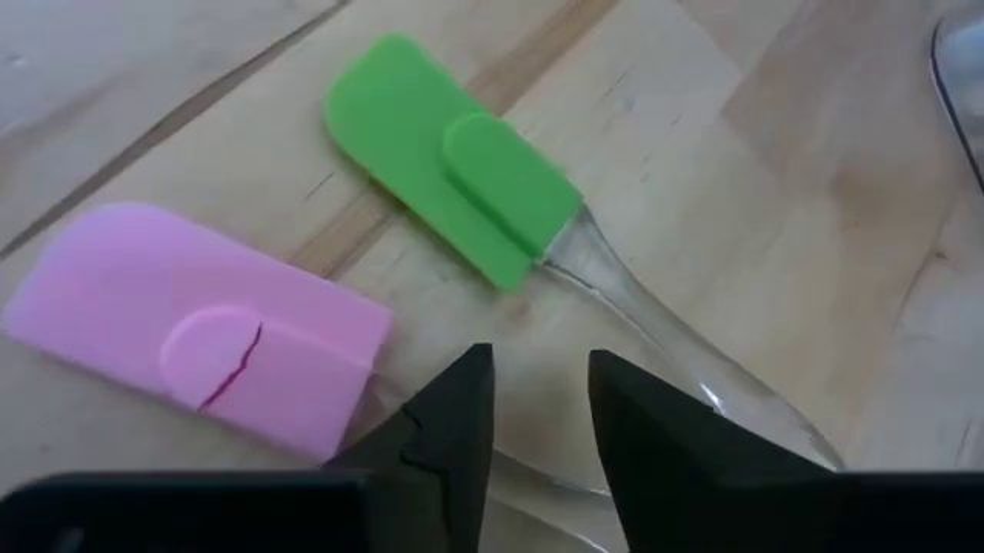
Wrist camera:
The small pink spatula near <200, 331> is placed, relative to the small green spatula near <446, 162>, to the left in this shot.
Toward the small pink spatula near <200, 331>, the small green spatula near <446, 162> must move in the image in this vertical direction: down.
